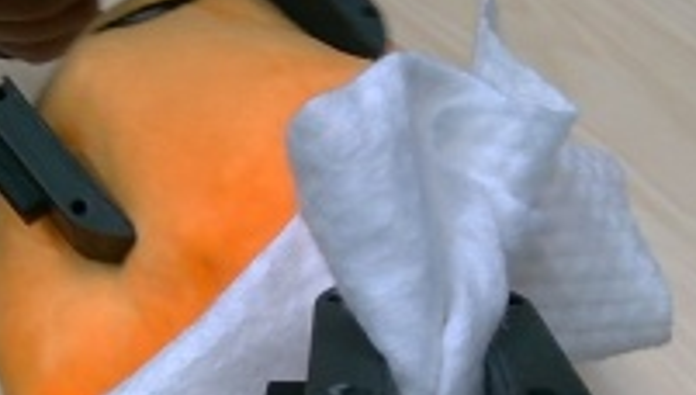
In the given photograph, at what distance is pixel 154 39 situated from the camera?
161 millimetres

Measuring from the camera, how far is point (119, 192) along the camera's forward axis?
0.482 feet

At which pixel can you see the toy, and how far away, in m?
[147, 199], 0.142 m

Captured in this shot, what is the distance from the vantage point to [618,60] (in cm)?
29.0

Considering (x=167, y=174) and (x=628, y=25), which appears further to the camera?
(x=628, y=25)

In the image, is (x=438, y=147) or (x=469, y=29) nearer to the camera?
(x=438, y=147)

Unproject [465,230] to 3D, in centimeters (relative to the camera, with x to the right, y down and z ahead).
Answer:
(1.5, 0.4, 9.4)

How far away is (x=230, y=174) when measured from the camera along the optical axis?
0.138m

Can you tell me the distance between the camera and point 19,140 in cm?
14.3

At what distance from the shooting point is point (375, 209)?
0.086 meters

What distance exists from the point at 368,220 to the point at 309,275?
20 mm

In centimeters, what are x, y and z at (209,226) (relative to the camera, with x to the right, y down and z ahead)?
(-2.5, 0.6, 13.5)

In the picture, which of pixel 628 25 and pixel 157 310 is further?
pixel 628 25

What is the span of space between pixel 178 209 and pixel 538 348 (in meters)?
0.077

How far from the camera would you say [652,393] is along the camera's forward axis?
0.630ft

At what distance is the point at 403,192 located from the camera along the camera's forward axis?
0.087 meters

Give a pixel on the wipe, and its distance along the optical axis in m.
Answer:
[441, 181], 0.097 m

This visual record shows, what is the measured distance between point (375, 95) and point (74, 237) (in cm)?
7.9

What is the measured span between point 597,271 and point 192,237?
70mm
